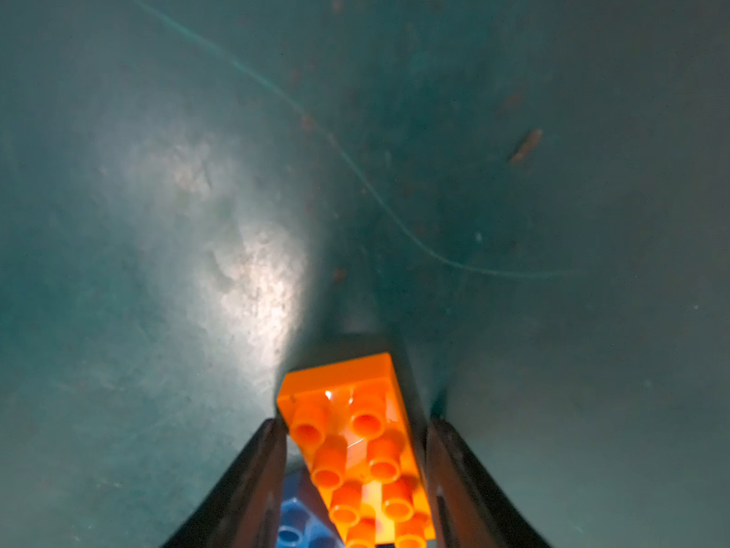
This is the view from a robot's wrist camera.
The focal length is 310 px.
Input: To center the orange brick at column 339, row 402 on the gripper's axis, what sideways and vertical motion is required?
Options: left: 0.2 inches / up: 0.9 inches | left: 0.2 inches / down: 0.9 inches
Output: left: 0.2 inches / up: 0.9 inches
